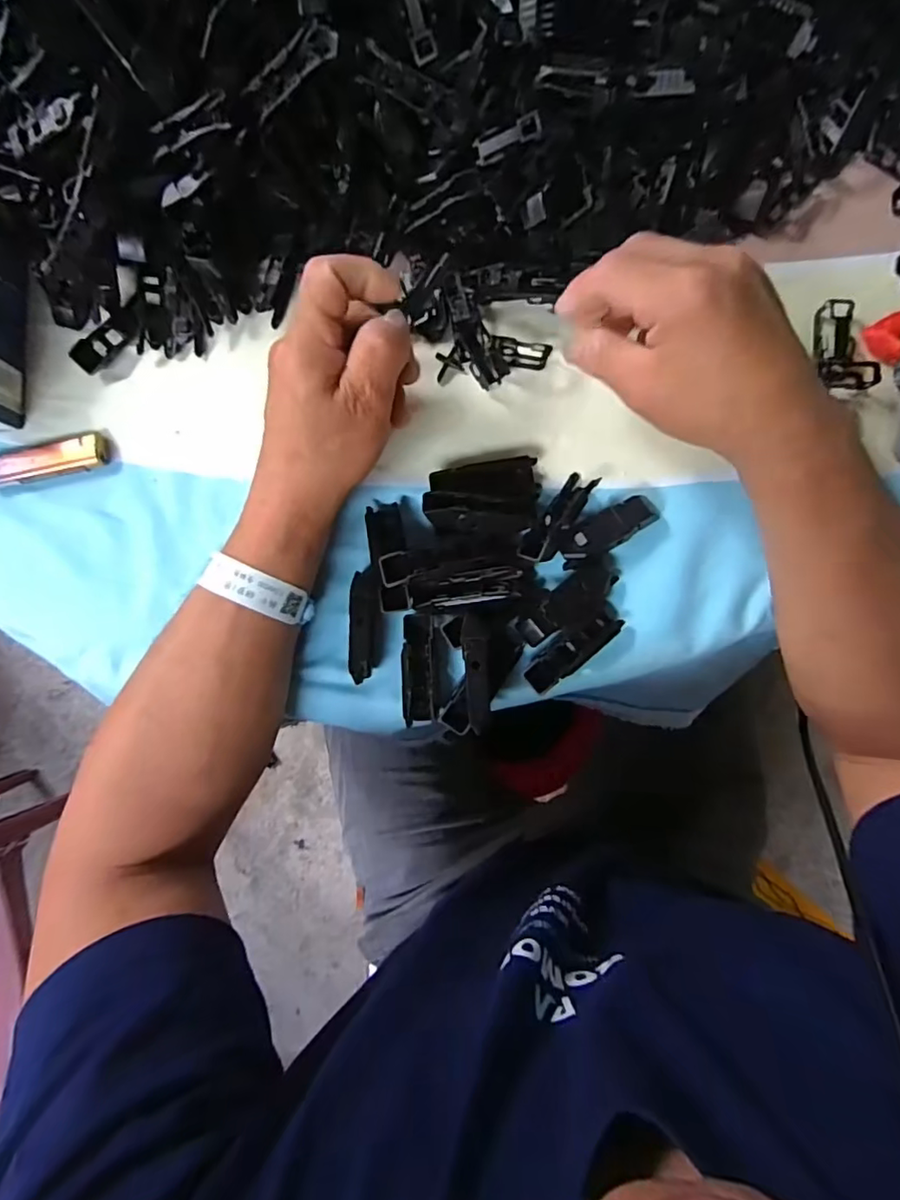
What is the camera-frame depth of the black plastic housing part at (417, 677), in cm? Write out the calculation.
Opposite edges: (416, 614), (418, 722)
Actual size across the view ~ 6.6 cm
Size in pixels = sqrt((418 - 416)**2 + (722 - 614)**2) = 108 px
Focal length ~ 570 px
Depth = focal length * actual size / size in pixels = 570 * 6.6 / 108 = 34.8 cm
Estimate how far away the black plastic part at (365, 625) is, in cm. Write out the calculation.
Opposite edges: (366, 568), (364, 680)
Actual size across the view ~ 6.8 cm
Size in pixels = sqrt((366 - 364)**2 + (680 - 568)**2) = 112 px
Depth = focal length * actual size / size in pixels = 570 * 6.8 / 112 = 34.6 cm
